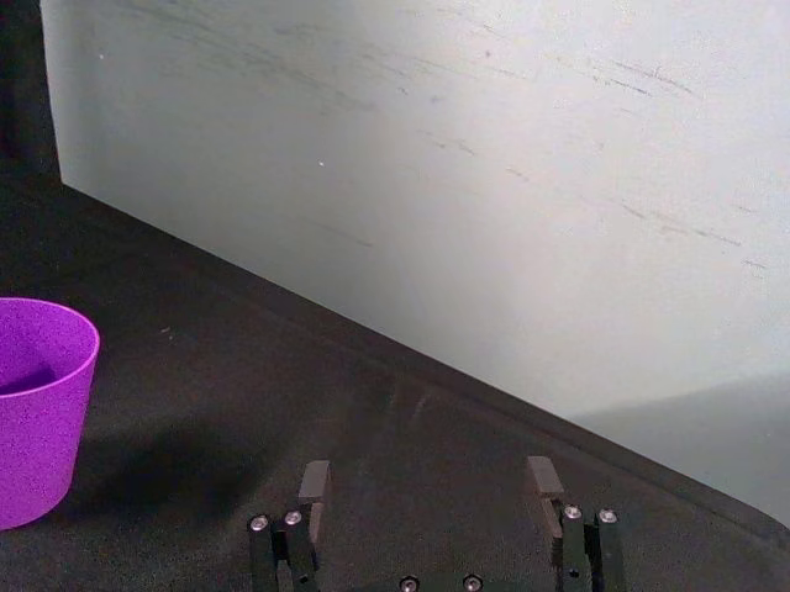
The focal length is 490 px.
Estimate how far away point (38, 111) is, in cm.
73.5
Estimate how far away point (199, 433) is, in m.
0.294
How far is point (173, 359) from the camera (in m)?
0.337
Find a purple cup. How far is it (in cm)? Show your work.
Location: (47, 339)
Edge pixels: (49, 302), (49, 509)
Apparent size = 509 - 302 = 207 px
Real size ≈ 9.8 cm
Depth = focal length * real size / apparent size = 490 * 9.8 / 207 = 23.2 cm
